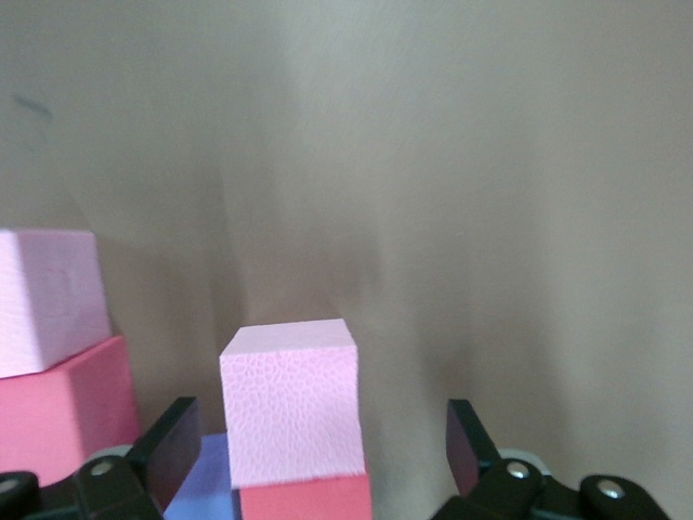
(1) Give me the in-plane correction for aiming the gripper at the pink block near x=289, y=374. (Unit: centimeters)
Solution: 1.3 cm to the left / 2.0 cm up
(2) Compute the distance between the fingertips and the pink matte foam cube near x=66, y=412. (Unit: centimeters)
Solution: 11.5 cm
(3) how far is the light blue block near x=203, y=497 off the gripper line vertically in the hand cam
(Unit: centimeters)
Solution: 4.4 cm down
